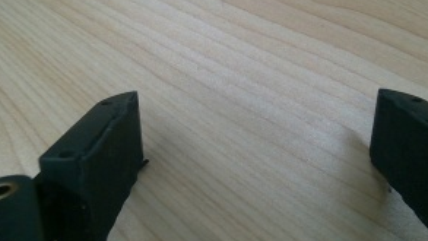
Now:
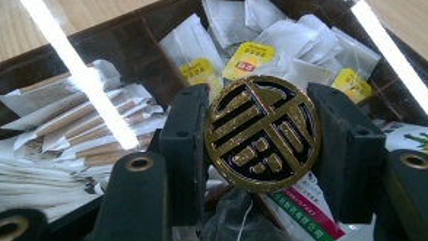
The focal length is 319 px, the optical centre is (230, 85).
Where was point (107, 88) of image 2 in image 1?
out of view
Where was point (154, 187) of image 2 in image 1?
on the gripper
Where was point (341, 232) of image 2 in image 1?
out of view
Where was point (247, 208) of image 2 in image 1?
out of view
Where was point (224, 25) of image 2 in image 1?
out of view
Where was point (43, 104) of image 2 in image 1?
out of view
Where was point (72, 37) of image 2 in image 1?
out of view
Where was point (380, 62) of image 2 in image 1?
out of view
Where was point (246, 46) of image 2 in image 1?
out of view
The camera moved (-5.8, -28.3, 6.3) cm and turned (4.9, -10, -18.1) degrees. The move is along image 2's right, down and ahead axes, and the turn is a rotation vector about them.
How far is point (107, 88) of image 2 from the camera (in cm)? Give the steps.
Same point in image 1: out of view, so can't triangulate
Depth ≈ 19.8 cm
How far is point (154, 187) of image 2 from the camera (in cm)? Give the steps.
Same point in image 1: it moves with the camera, so can't triangulate
Depth ≈ 6.0 cm
